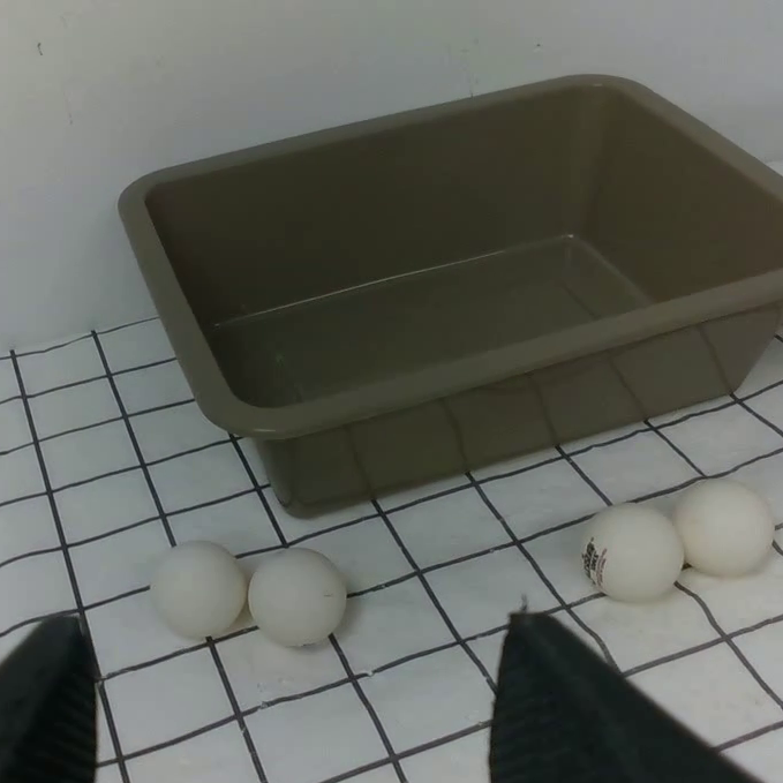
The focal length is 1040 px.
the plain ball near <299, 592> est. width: 4.0 centimetres
